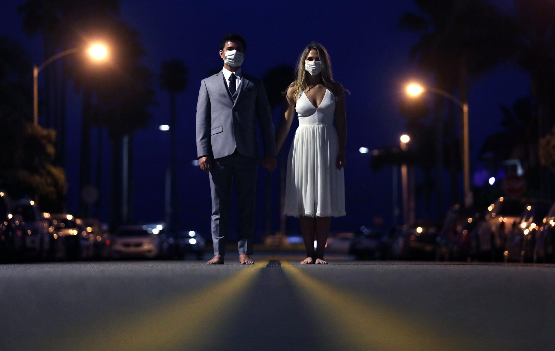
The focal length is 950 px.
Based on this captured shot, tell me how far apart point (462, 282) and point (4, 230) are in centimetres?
1574

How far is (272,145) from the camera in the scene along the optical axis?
9.16 m

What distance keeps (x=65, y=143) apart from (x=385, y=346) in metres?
56.2

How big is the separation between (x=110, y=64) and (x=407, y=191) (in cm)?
2455

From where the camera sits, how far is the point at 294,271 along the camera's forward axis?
24.3 ft

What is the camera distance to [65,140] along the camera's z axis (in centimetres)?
6048

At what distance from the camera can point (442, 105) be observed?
57798mm

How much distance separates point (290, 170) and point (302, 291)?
2729 mm

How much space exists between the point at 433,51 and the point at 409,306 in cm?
4702

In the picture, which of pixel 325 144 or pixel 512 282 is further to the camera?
pixel 325 144

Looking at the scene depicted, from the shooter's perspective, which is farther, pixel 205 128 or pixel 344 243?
pixel 344 243

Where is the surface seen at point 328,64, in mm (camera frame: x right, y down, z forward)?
(499, -1087, 9251)

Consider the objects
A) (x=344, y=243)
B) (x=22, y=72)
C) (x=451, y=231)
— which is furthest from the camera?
(x=344, y=243)

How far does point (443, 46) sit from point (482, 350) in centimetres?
4376

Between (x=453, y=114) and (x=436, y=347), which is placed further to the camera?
(x=453, y=114)

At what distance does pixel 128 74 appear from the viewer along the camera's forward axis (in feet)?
235

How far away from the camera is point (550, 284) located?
6814mm

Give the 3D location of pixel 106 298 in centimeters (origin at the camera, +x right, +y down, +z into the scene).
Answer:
(-120, 86, 663)

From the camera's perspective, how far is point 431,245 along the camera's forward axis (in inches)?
1320

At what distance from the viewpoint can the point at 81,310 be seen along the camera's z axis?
648 centimetres

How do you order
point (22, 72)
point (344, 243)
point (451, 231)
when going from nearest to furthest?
point (451, 231) < point (22, 72) < point (344, 243)

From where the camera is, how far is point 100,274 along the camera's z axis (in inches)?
275

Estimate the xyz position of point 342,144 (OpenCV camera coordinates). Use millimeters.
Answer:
(647, -310, 9417)
